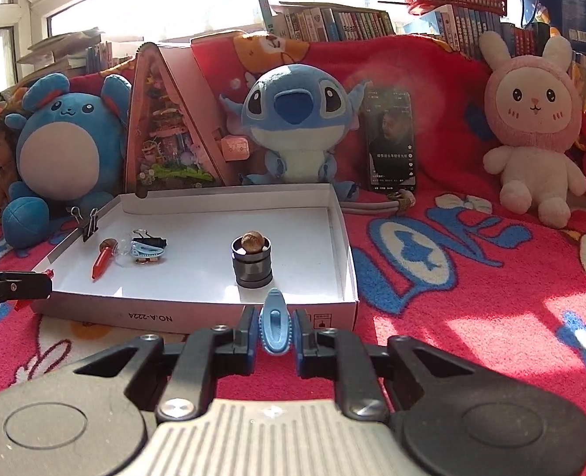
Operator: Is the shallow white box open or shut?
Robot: Open
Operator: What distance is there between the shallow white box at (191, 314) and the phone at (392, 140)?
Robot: 38.7 cm
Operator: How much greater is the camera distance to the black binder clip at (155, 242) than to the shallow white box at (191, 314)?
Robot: Approximately 10.9 cm.
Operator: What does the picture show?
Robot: A robot gripper holds a small light-blue object in front of a shallow white box of small items, with plush toys, a phone and books behind it on a red patterned blanket.
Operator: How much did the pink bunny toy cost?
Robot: I can't tell the bunny toy's price from the photo.
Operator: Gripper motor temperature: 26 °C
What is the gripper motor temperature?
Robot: 26 °C
